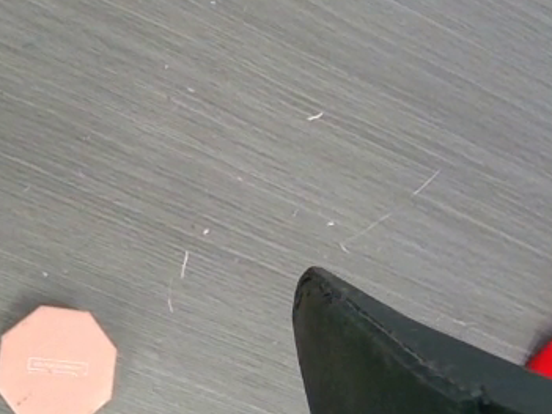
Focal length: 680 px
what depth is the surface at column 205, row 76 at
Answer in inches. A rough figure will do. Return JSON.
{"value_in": 17}
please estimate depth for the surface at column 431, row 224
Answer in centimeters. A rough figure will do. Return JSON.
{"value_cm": 50}
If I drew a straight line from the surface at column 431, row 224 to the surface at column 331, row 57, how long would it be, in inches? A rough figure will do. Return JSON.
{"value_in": 5}
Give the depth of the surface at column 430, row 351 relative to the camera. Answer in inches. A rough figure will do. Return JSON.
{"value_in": 4}
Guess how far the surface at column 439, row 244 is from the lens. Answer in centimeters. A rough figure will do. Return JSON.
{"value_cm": 50}
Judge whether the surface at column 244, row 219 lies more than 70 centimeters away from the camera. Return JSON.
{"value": false}
